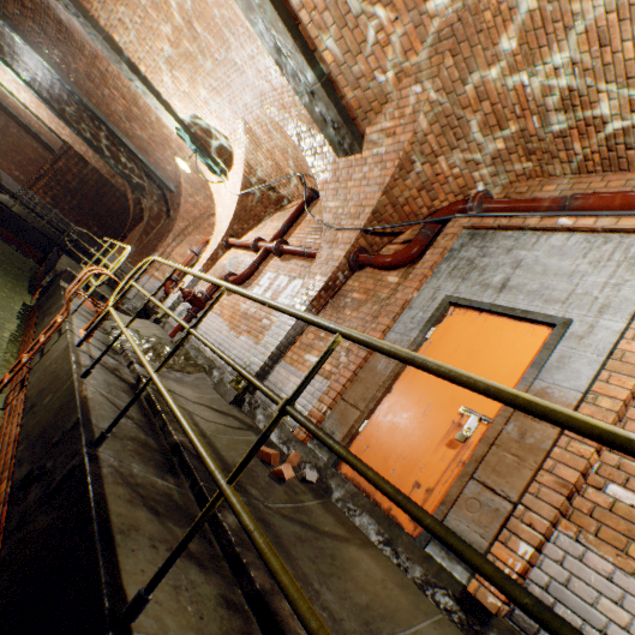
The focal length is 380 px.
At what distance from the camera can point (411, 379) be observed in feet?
12.9

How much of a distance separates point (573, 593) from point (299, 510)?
1883mm

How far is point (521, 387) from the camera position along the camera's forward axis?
3206mm

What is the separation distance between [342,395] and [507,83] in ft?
11.8

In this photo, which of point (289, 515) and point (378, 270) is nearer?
point (289, 515)

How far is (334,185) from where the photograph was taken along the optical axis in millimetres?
6187

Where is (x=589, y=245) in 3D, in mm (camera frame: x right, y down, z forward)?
(2468, -641, 3718)

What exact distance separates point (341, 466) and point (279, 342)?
87.4 inches

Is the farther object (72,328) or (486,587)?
(72,328)

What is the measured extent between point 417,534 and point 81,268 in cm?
1291

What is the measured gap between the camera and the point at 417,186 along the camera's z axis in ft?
17.4

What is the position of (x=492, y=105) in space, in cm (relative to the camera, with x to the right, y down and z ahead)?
(184, -223, 433)

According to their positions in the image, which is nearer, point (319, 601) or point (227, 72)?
point (319, 601)

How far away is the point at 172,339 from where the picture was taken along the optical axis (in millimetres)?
8195

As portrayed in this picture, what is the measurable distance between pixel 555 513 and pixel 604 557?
0.32 meters

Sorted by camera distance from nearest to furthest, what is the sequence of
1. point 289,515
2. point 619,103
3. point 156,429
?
point 289,515 → point 156,429 → point 619,103

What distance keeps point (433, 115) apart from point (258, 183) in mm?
5122

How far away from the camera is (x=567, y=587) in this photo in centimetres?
238

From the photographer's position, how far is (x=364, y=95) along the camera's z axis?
5.00m

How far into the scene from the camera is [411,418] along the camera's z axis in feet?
12.0

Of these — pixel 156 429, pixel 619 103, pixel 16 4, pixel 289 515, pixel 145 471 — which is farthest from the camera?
pixel 16 4

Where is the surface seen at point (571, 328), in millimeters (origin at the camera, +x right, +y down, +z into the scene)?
(2083, 102, 3315)

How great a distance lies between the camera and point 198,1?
5.77 m
